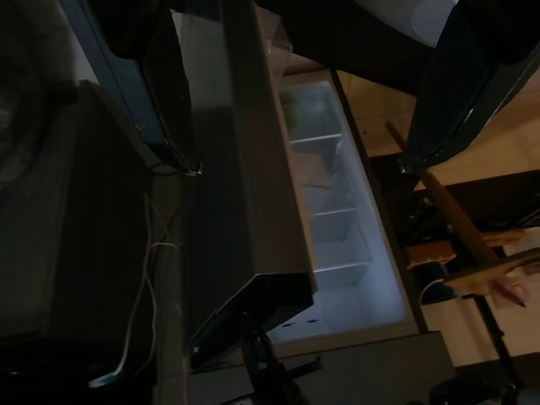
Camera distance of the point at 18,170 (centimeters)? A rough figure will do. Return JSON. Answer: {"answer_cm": 88}
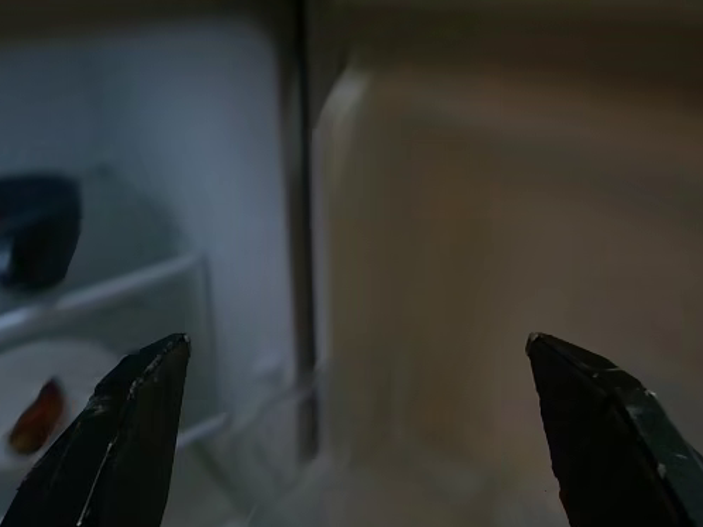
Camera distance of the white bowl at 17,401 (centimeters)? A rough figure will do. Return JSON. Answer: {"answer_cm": 47}
